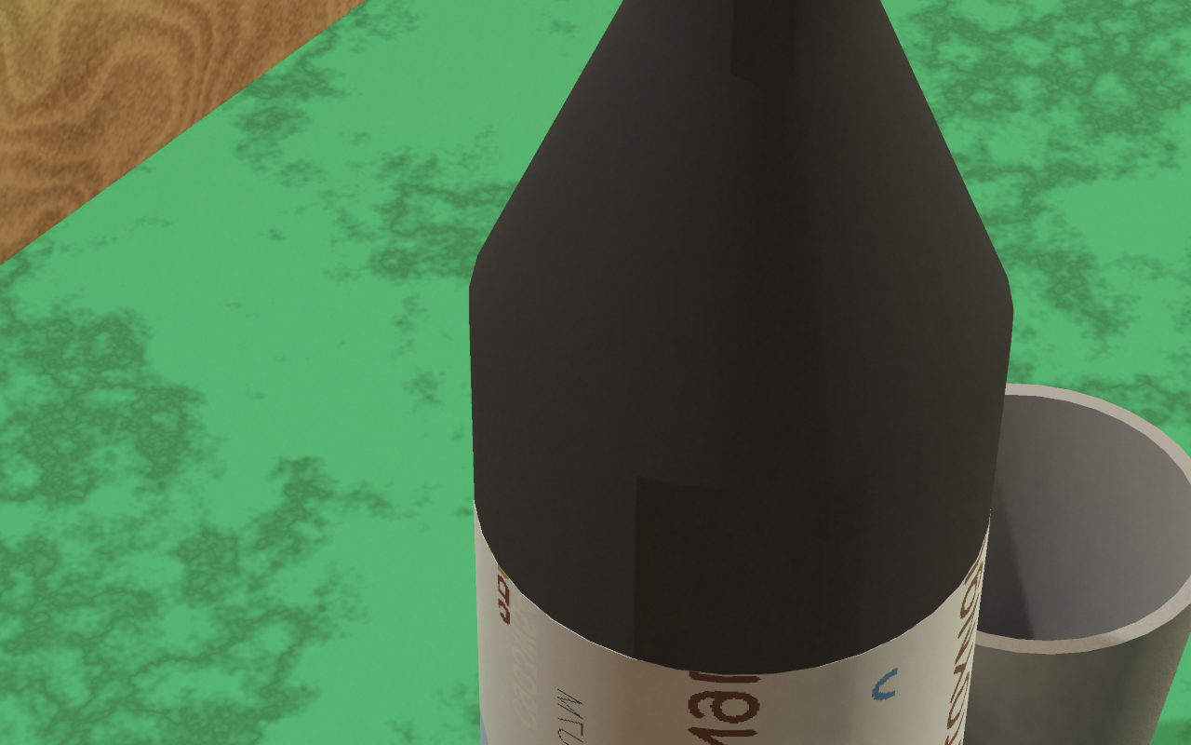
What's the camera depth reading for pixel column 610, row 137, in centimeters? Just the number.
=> 41.8
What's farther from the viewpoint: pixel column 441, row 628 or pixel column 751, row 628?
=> pixel column 441, row 628
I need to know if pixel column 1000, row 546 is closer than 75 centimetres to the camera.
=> Yes.
